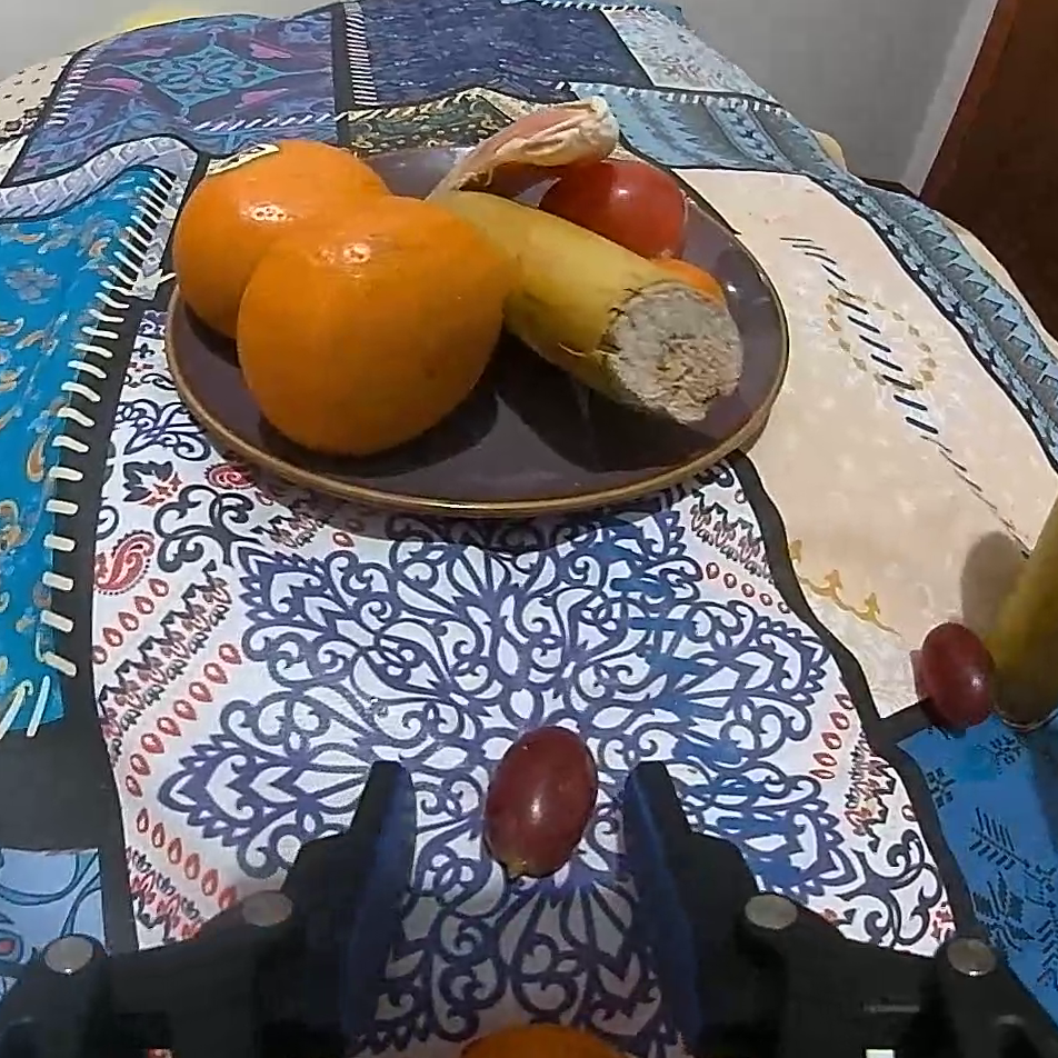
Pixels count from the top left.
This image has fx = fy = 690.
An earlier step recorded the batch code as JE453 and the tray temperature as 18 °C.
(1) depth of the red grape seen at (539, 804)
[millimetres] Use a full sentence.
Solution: The photo places the red grape seen at (539, 804) at a depth of 116 mm.
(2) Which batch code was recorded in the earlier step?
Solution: JE453
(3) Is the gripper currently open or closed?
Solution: The gripper is open.
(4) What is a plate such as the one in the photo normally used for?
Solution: Holding or serving food
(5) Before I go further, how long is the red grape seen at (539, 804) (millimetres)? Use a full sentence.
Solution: Measured end to end, the red grape seen at (539, 804) is approximately 28 mm.
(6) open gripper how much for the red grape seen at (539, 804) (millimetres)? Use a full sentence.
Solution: The span of the red grape seen at (539, 804) from edge to edge is 20 mm.
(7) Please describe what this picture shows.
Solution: A two-jawed gripper is positioned around a small dark red fruit on a colourful patchwork cloth, with a dark plate of assorted produce beyond it.
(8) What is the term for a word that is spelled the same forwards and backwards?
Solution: Such a word is called a palindrome.
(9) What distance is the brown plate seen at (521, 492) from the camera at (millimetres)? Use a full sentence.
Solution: The estimated depth of the brown plate seen at (521, 492) from the camera is 155 mm.
